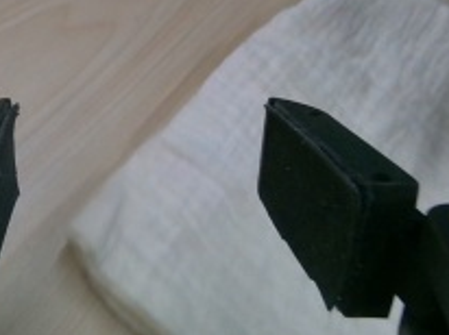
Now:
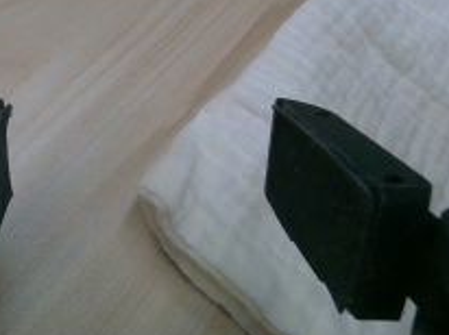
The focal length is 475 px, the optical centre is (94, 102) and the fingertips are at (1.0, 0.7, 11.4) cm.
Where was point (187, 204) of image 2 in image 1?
[110, 244]
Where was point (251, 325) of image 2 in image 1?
out of view
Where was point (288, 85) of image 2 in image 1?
[212, 130]
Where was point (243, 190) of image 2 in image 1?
[164, 228]
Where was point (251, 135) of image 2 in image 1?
[176, 177]
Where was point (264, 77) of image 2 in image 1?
[191, 123]
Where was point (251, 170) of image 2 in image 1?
[173, 210]
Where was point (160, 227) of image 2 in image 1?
[86, 265]
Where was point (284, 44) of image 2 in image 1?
[212, 91]
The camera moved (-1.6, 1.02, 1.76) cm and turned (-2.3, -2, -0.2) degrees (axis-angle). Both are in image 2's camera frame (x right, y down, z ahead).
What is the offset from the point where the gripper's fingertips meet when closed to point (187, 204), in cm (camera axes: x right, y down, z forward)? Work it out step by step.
Match in image 1: (110, 244)
Lens distortion: small
Without the rotation = (110, 244) rotated by (2.3, 2, 0.2) degrees = (126, 224)
Disparity in x = 126 - 187 = -61 px
Pixels from centre = 126 - 94 = 32 px
Depth = (focal length · move right - pixels from centre · move ahead) / disparity = (475 · (-1.6) - 32 · 1.76) / (-61) = (-760 - 56.32) / (-61) = -816.32 / (-61) = 13.4 cm
Right of the camera = (x - centre x) · depth / focal length = (187 - 94) · 13.4 / 475 = 2.6 cm
Down from the camera = (y - centre y) · depth / focal length = (204 - 102) · 13.4 / 475 = 2.9 cm
Offset = (right, down, depth) - fingertips = (2.6, 2.9, 13.4) - (1.0, 0.7, 11.4) = (1.6, 2.2, 2.0) cm
If I closed now, would that point be between the fingertips? no
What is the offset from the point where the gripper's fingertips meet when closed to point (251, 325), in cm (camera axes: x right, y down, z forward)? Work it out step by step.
Match in image 1: out of view, so can't triangulate
Estimated depth ≈ 13.2 cm
Right of the camera = (x - centre x) · depth / focal length = (251 - 94) · 13.2 / 475 = 4.4 cm
Down from the camera = (y - centre y) · depth / focal length = (325 - 102) · 13.2 / 475 = 6.2 cm
Offset = (right, down, depth) - fingertips = (4.4, 6.2, 13.2) - (1.0, 0.7, 11.4) = (3.4, 5.5, 1.8) cm
If I closed now, would that point be between the fingertips? no
